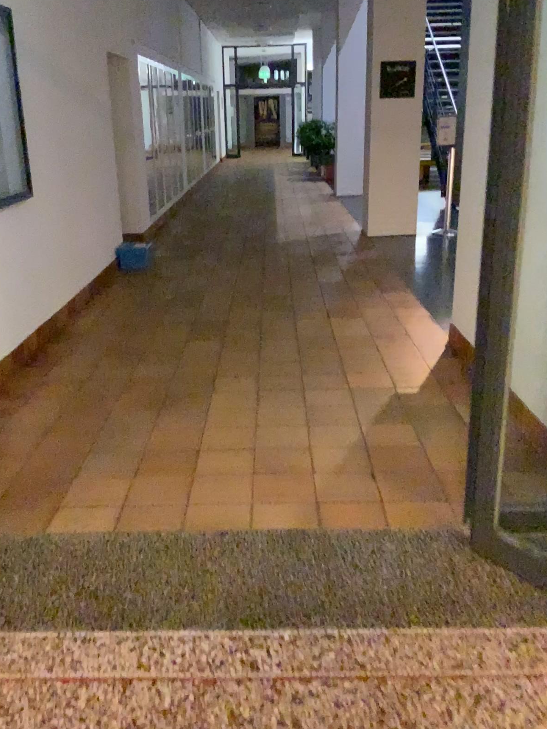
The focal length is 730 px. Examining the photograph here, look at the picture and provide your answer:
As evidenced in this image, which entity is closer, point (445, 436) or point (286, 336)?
point (445, 436)

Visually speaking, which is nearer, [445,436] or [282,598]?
[282,598]

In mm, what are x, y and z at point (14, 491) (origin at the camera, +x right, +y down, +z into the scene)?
(-1041, 509, 2946)

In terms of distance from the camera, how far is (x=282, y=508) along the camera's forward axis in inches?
110

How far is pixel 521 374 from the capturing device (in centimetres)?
340

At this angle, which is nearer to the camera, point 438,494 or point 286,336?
point 438,494

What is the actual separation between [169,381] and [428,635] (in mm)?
2330

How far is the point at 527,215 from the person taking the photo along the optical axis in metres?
3.19

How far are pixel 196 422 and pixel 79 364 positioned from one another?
1.21 meters

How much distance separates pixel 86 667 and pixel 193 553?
57 centimetres

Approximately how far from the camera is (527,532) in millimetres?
2521

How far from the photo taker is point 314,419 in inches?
141

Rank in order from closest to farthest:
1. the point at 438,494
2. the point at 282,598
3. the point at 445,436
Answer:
the point at 282,598 → the point at 438,494 → the point at 445,436

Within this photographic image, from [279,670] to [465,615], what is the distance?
59 cm

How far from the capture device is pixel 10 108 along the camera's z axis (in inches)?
173

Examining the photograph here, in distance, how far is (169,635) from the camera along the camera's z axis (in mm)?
2154

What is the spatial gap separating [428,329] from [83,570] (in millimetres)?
3113

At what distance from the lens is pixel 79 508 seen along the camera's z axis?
281 cm

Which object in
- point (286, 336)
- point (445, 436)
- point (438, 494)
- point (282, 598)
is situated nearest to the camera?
point (282, 598)

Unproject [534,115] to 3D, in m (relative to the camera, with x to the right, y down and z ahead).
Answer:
(1.08, -1.03, 3.02)

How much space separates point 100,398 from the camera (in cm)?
389

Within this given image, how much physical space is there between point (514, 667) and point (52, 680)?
124 cm

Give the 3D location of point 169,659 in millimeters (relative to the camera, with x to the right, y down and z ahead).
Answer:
(-288, 818, 2058)
